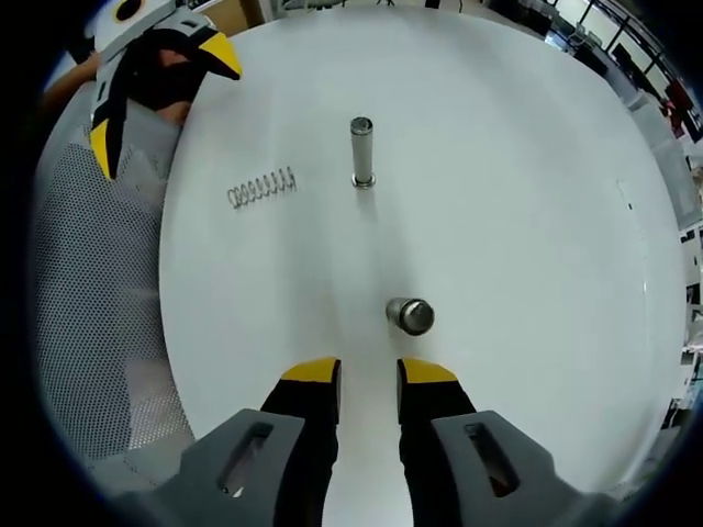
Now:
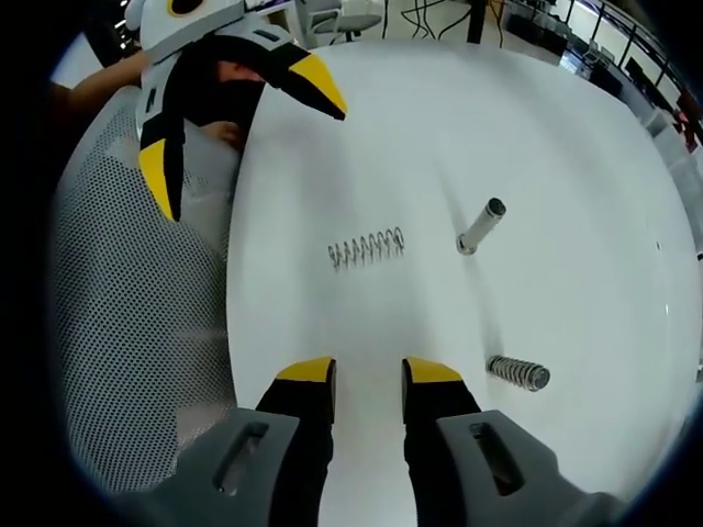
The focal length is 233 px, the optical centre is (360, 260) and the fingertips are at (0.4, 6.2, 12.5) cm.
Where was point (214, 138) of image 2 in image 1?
[163, 116]
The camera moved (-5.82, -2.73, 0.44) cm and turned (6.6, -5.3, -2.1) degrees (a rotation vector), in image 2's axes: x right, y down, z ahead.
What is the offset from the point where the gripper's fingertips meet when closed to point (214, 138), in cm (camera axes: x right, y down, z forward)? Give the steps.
In image 1: (163, 116)
Lens distortion: too large to triangulate
Depth by eye: about 19.6 cm
Right of the camera: about -16.2 cm
Down from the camera: about -13.5 cm
Offset = (right, down, depth) - fingertips = (-16.2, -13.5, 19.6) - (0.4, 6.2, 12.5) = (-16.6, -19.7, 7.1) cm
Between the fingers? no
